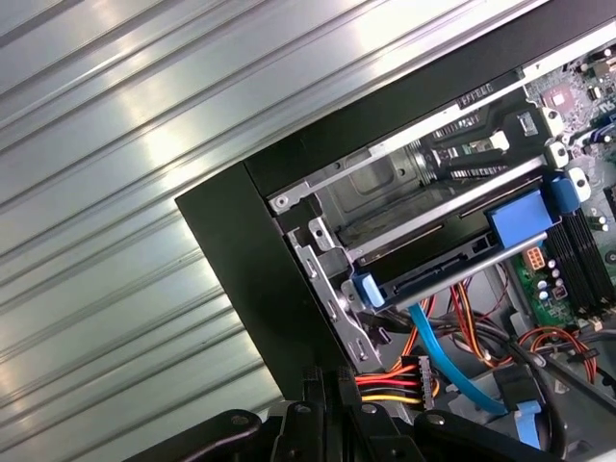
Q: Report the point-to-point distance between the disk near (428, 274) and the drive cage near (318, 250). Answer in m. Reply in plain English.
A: The vector from the disk near (428, 274) to the drive cage near (318, 250) has a length of 0.059 m.
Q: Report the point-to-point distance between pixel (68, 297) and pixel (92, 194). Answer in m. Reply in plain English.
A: The vector from pixel (68, 297) to pixel (92, 194) has a length of 0.101 m.
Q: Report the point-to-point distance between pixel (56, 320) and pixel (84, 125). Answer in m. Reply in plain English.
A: The vector from pixel (56, 320) to pixel (84, 125) has a length of 0.185 m.
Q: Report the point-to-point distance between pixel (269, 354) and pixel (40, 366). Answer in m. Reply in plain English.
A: The vector from pixel (269, 354) to pixel (40, 366) has a length of 0.310 m.
